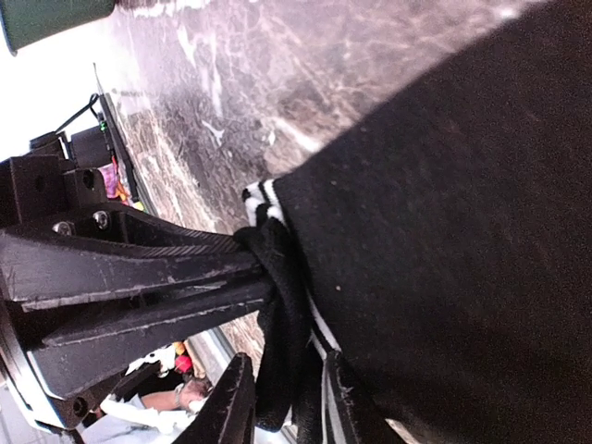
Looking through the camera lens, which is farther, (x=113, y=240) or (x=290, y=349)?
(x=113, y=240)

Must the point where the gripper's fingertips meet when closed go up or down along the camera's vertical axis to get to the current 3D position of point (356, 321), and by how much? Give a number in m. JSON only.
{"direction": "up", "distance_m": 0.026}

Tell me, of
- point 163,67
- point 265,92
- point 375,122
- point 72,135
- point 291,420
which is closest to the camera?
point 375,122

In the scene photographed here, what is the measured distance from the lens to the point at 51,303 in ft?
0.228

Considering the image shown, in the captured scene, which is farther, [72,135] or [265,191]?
[72,135]

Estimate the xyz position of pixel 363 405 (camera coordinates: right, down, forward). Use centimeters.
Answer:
(1.9, 4.5, 6.8)

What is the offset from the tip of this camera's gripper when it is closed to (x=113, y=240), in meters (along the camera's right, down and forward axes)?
(-0.067, -0.045, 0.016)

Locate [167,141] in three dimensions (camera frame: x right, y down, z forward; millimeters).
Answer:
(-66, -45, 164)

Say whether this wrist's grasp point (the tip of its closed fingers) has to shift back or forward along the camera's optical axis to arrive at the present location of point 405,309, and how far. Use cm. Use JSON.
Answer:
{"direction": "back", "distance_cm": 3.3}

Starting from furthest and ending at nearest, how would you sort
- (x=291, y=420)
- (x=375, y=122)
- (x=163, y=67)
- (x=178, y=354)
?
1. (x=178, y=354)
2. (x=163, y=67)
3. (x=291, y=420)
4. (x=375, y=122)

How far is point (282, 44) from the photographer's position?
0.197ft

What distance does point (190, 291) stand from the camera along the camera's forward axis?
0.281 feet

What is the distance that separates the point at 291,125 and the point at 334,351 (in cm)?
6.3

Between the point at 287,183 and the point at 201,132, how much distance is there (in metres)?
0.056

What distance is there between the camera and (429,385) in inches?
2.42

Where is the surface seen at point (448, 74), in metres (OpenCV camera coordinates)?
(0.022, -0.020, 0.036)

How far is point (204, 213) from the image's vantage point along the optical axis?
15.3cm

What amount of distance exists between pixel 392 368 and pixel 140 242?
0.095m

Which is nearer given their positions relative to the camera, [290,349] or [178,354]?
[290,349]

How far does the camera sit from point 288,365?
3.46 inches

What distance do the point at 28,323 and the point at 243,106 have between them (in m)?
0.092

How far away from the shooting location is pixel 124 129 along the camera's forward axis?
1.023ft

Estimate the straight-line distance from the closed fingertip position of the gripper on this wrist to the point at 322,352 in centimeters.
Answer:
1.5

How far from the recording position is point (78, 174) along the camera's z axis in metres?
0.110

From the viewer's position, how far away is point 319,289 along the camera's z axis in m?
0.087

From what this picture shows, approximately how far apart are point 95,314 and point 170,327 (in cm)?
2.8
